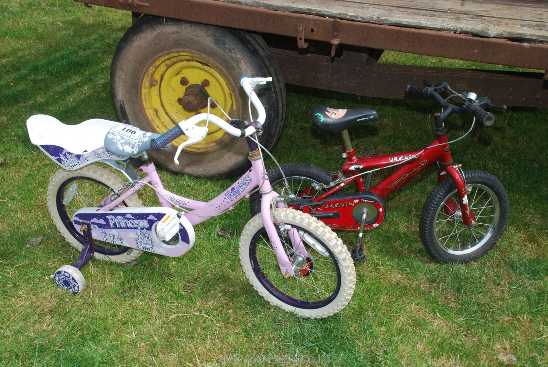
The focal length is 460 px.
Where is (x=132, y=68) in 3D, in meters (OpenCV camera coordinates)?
(-1.01, -0.82, 3.29)

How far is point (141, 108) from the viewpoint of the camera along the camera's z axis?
137 inches

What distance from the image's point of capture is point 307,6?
8.97 ft

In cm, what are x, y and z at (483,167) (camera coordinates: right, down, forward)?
(178, -13, 391)

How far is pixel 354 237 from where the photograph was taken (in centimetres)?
333

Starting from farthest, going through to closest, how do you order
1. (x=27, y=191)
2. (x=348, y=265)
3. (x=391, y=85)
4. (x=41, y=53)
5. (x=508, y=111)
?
(x=41, y=53) → (x=508, y=111) → (x=27, y=191) → (x=391, y=85) → (x=348, y=265)

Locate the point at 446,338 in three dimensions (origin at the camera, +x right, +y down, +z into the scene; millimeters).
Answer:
(989, 891, 2646)

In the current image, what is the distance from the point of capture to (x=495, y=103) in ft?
10.0

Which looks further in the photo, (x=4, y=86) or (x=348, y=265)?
(x=4, y=86)

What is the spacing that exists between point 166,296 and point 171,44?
166 centimetres

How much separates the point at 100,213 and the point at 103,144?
53cm

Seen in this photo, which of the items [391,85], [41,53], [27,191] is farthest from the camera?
[41,53]

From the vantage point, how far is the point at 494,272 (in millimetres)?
3049

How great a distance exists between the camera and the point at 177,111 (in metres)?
3.55

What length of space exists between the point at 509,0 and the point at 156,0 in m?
2.43

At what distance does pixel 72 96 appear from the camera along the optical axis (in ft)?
16.4

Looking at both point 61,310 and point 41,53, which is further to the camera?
point 41,53

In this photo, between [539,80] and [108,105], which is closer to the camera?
[539,80]

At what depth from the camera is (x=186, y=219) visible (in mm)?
2564

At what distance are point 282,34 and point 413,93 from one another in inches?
33.5

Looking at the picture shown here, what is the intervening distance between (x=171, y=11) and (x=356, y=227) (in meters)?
1.78

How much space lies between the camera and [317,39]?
2650mm

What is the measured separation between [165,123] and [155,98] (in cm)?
21
